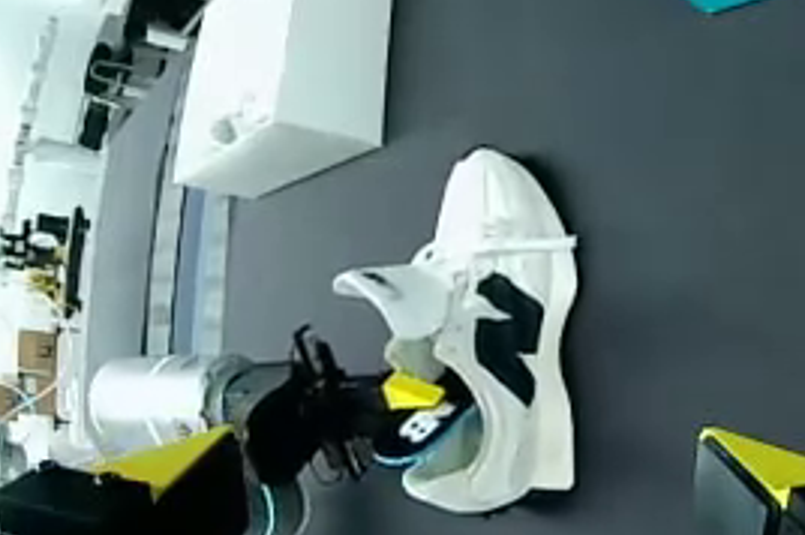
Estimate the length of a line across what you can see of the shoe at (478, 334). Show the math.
Real size ≈ 14.4 cm
Endpoints: (390, 365), (572, 302)
Size in pixels = sqrt((572 - 390)^2 + (365 - 302)^2) = 193 px
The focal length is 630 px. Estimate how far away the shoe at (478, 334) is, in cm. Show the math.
Distance from the camera = focal length * real size / size in pixels = 630 * 14.4 / 193 = 47.0 cm
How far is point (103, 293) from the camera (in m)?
2.02
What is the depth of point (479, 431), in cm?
43.9
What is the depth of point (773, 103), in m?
0.38
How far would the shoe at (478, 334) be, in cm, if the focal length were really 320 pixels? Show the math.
Distance from the camera = focal length * real size / size in pixels = 320 * 14.4 / 193 = 23.9 cm
